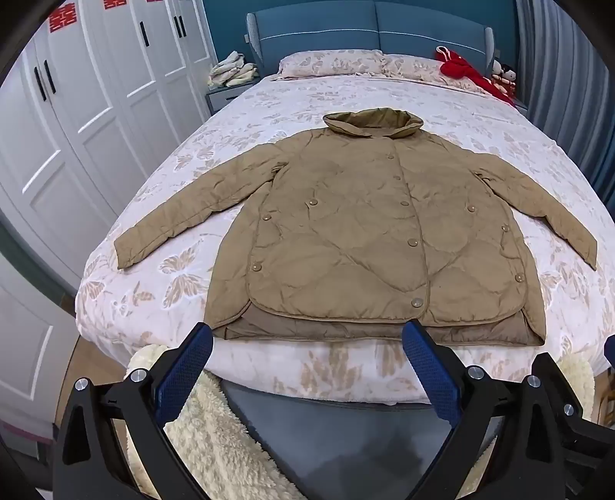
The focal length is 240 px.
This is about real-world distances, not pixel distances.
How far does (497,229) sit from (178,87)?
76.95 inches

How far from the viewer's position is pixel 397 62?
40.29 inches

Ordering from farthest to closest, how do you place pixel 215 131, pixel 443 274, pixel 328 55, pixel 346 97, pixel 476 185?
1. pixel 328 55
2. pixel 346 97
3. pixel 215 131
4. pixel 476 185
5. pixel 443 274

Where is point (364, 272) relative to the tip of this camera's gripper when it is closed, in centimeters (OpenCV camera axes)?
(6.6, -1.8, 14.7)

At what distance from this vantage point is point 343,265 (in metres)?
0.288

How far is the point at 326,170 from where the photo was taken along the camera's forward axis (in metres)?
0.432

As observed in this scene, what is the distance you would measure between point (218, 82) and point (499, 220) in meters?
2.079

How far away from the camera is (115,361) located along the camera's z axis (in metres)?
0.342

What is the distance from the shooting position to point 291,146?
1.740ft

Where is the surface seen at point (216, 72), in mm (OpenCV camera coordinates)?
(-744, -1507, 1383)

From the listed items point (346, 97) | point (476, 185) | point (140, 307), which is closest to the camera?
point (140, 307)

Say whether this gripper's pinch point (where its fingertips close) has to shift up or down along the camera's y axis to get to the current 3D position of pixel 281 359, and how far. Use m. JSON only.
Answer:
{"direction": "down", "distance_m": 0.086}

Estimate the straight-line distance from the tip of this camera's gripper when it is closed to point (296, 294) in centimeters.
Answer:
14.4

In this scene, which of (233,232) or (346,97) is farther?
(346,97)

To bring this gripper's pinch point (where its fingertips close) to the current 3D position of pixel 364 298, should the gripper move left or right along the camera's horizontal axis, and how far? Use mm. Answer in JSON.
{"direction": "right", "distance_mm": 60}

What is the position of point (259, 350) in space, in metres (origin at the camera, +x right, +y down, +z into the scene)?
(-0.061, 0.113, 0.276)

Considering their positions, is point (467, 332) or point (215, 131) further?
point (215, 131)

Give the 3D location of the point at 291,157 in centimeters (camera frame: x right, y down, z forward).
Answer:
(-3.8, -22.2, 49.0)

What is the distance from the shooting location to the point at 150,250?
1.275 ft

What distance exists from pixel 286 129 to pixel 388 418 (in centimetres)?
75.2

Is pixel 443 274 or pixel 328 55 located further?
pixel 328 55

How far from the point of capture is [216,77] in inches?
56.89

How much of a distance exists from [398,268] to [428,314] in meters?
0.068

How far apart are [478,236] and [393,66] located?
1382 millimetres

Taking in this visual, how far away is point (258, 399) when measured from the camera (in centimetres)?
26.4

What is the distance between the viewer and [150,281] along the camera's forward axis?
1.156 feet

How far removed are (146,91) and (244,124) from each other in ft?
3.186
